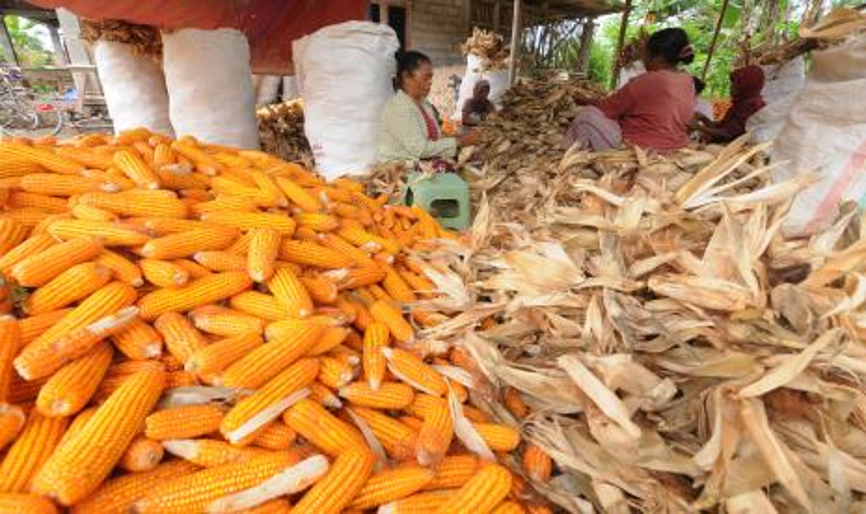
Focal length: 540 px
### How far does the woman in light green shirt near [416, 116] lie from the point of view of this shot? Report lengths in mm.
~2978 millimeters

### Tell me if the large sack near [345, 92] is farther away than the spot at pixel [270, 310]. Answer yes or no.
yes

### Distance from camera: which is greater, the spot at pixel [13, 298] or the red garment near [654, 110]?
the red garment near [654, 110]

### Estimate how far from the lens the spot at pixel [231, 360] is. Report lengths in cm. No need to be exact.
~135 centimeters

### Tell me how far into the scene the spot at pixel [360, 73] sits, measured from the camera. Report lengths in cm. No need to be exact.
~303 centimeters

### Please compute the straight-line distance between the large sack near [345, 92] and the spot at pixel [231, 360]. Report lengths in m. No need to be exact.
~2.08 meters

